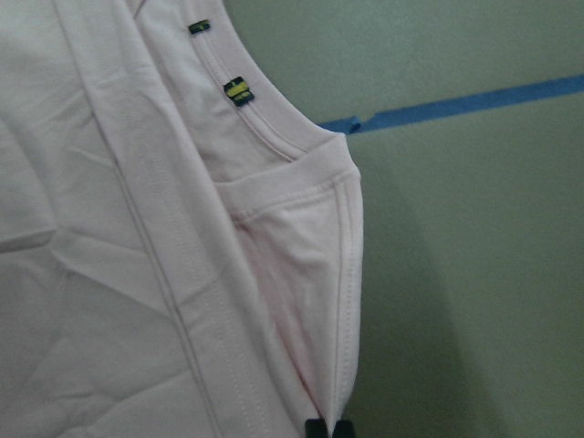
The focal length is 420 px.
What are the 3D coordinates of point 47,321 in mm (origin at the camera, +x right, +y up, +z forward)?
(-128, -54, 219)

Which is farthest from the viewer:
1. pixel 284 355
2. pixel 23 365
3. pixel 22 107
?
pixel 22 107

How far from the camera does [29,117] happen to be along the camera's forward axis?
9.68 inches

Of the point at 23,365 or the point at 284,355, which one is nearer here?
the point at 284,355

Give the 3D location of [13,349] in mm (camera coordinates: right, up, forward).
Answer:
(-144, -67, 215)

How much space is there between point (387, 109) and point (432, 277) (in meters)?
0.10

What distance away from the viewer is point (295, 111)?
23.2 cm

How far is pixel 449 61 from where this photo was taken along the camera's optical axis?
0.791ft

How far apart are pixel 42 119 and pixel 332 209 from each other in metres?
0.18

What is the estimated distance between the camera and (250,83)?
0.24 meters

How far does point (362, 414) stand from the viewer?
199 millimetres

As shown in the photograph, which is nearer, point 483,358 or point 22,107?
point 483,358

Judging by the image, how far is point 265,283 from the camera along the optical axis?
208 millimetres

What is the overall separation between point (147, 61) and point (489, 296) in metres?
0.23

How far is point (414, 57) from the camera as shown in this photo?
0.24 meters

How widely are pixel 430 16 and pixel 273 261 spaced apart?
0.17 metres

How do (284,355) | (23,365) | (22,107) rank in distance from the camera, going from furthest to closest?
(22,107), (23,365), (284,355)

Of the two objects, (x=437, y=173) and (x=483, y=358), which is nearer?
(x=483, y=358)

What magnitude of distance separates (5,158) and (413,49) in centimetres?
24.3

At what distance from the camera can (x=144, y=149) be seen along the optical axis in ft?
0.77

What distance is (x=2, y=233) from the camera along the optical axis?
0.747ft

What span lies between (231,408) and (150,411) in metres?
0.04

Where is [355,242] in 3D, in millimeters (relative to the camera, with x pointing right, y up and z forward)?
(29, -11, 195)
